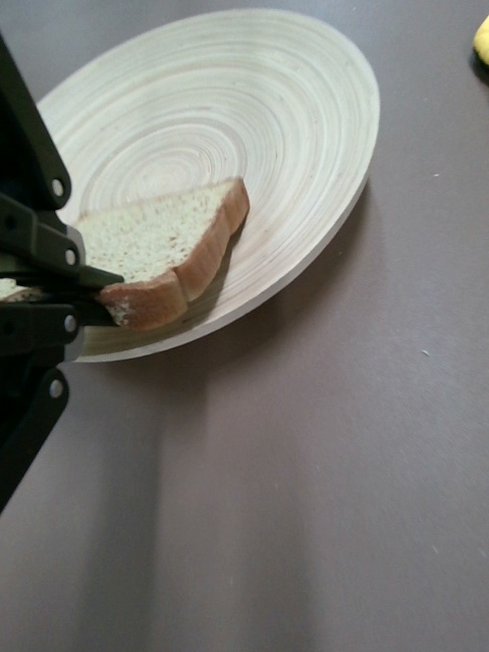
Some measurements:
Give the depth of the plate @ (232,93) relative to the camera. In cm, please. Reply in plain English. About 29.2cm.
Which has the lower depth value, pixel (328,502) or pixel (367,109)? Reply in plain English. Pixel (328,502) is closer.
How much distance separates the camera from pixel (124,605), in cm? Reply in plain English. It's about 18.1cm away.
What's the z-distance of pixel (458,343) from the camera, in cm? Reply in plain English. I'd say 19.0cm.
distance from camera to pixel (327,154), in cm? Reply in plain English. 22.4cm.
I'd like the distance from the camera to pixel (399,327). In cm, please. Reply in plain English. About 20.1cm.
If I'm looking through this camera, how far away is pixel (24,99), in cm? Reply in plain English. Pixel (24,99) sits about 9.6cm away.
